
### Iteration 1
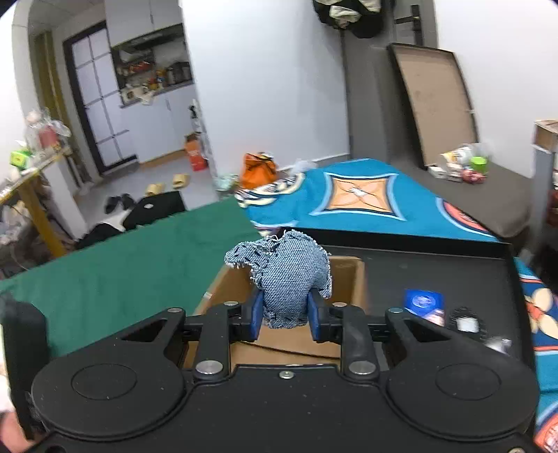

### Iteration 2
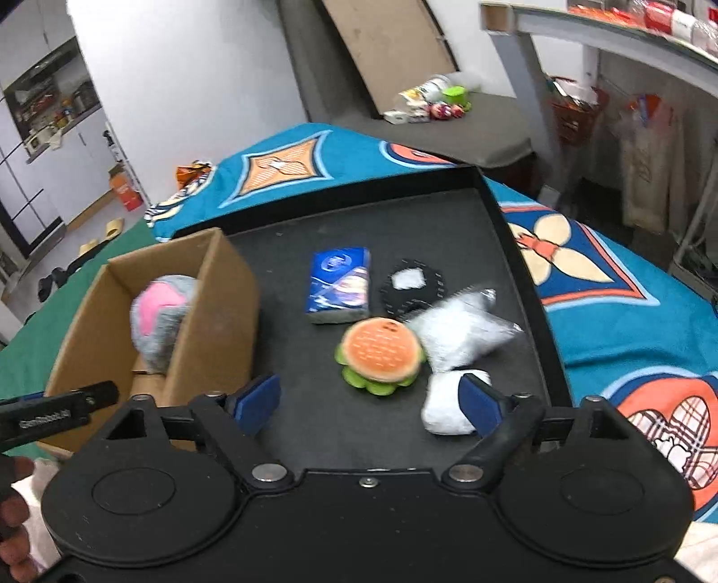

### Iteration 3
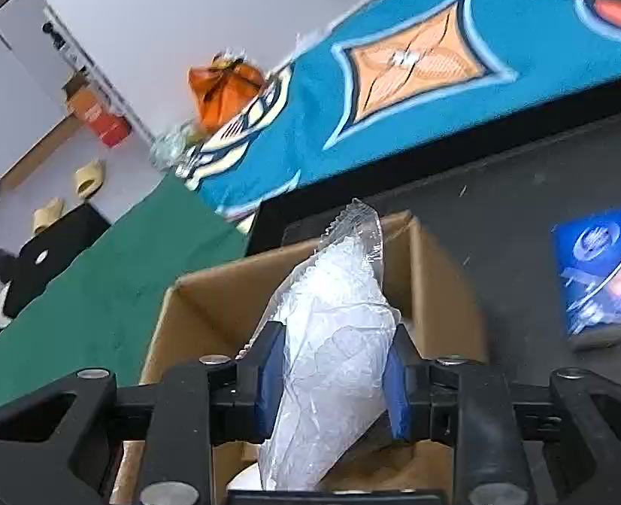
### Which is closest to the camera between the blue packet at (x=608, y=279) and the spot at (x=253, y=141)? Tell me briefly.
The blue packet at (x=608, y=279), by the look of it.

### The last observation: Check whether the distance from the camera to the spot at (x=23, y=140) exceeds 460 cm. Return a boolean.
False

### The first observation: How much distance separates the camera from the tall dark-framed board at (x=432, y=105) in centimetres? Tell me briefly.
Close to 66.5 cm.

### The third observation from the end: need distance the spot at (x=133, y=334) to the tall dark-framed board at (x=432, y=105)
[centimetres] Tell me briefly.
My estimate is 89.7 cm.

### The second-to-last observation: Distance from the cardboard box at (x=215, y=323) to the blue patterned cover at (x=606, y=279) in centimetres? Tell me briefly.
Roughly 32.5 cm.

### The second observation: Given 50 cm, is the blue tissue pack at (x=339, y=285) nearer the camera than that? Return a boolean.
True

